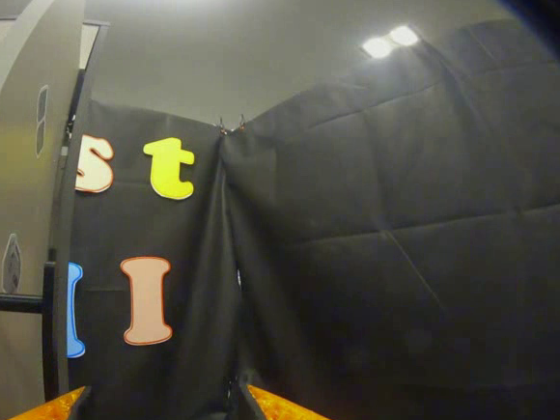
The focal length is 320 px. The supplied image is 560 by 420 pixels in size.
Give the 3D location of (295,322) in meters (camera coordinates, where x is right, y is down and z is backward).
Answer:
(0.063, 0.363, -0.854)

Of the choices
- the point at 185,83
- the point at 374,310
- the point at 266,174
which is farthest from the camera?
the point at 185,83

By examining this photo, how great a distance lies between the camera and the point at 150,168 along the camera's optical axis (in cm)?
100.6

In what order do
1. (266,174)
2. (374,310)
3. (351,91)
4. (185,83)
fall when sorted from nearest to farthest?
(374,310) < (351,91) < (266,174) < (185,83)

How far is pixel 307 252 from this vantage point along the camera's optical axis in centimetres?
84.3

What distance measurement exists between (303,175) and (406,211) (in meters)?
0.341

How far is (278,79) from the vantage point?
4.781 ft

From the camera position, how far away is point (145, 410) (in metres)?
0.763

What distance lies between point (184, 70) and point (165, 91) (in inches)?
7.72

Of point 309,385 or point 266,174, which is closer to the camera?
point 309,385

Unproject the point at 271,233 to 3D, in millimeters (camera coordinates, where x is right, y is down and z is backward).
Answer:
(-25, 80, -957)

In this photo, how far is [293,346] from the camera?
33.08 inches

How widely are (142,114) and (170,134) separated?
14.2 cm

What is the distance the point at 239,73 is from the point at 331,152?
86.7cm

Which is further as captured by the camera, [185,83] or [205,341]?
[185,83]

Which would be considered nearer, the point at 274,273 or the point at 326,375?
the point at 326,375

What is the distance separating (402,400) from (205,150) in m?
1.154

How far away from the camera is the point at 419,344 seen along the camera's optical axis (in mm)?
582

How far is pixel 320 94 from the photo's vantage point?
0.929 meters

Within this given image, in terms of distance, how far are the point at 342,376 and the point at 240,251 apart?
57.8cm

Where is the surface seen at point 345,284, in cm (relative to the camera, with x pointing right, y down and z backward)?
(17.2, 19.8, -74.9)

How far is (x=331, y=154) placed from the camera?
0.857 metres

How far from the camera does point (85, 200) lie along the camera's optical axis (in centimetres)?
80.5
